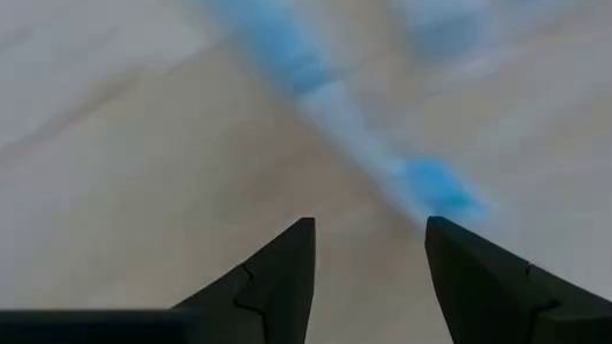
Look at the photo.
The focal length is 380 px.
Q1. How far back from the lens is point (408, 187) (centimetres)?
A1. 13.3 cm.

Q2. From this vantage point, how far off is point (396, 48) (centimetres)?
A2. 12.8 cm.

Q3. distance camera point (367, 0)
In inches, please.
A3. 4.9 in.

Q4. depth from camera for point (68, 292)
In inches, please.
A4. 5.0 in.

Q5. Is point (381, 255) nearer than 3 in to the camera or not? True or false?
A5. False.

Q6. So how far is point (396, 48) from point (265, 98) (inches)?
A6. 1.9 in.

